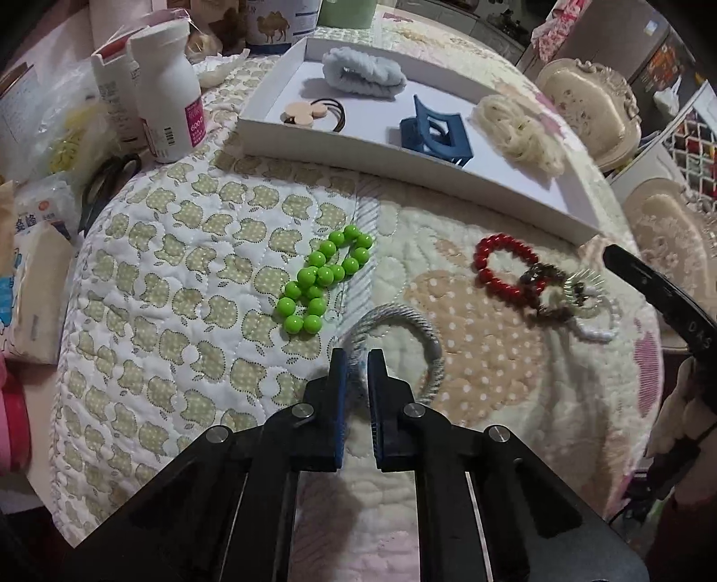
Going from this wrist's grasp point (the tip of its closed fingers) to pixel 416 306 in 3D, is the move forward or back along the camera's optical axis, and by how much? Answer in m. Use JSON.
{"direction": "forward", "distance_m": 0.027}

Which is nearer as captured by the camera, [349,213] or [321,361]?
[321,361]

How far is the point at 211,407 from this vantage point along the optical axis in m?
0.12

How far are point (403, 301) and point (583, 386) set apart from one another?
0.598ft

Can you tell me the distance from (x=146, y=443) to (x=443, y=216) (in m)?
0.24

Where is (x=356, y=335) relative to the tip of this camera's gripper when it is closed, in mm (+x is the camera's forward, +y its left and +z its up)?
(12, -2, 13)

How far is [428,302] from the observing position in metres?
0.16

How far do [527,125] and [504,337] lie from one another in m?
0.27

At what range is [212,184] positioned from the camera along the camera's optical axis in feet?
0.51

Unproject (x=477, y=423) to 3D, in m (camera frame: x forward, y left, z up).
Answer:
(0.139, -0.073, -0.077)

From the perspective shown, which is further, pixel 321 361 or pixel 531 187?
pixel 531 187

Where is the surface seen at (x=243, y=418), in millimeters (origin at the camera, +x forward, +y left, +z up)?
(117, 54, -61)

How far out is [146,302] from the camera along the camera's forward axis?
12.3cm

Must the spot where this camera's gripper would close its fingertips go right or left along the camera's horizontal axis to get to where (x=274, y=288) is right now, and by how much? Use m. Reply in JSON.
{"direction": "left", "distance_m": 0.042}

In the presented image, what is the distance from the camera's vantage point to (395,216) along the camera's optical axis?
177 mm

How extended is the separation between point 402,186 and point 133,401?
0.22 m

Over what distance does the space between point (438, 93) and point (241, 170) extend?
0.849 ft

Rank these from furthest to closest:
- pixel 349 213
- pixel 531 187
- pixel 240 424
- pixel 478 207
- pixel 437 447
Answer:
pixel 531 187 > pixel 478 207 > pixel 349 213 > pixel 240 424 > pixel 437 447

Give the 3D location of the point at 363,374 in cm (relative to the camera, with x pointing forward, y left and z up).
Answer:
(13.7, -0.4, -4.2)

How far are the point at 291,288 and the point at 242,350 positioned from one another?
40mm

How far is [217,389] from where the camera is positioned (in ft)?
0.39

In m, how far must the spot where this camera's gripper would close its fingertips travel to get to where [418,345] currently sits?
0.04

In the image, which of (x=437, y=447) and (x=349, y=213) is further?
(x=349, y=213)

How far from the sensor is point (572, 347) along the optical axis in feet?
0.57

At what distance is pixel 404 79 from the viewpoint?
20.7 centimetres

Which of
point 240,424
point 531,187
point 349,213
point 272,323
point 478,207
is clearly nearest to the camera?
point 240,424

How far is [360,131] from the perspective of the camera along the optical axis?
199 millimetres
